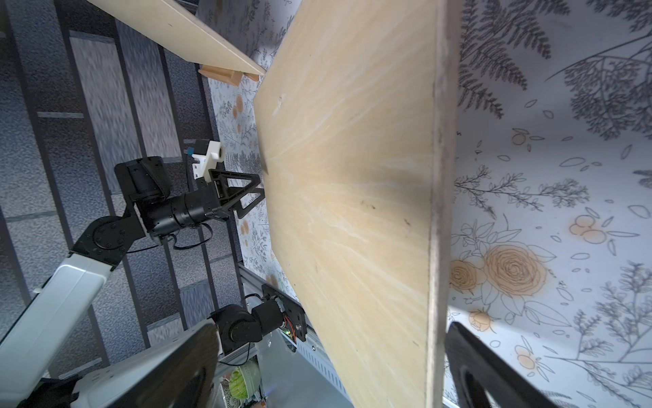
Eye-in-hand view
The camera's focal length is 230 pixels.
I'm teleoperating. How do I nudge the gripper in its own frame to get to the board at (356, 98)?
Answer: right 0.012 metres; up 0.082 metres; forward 0.060 metres
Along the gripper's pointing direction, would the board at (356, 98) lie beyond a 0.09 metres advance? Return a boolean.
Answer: false
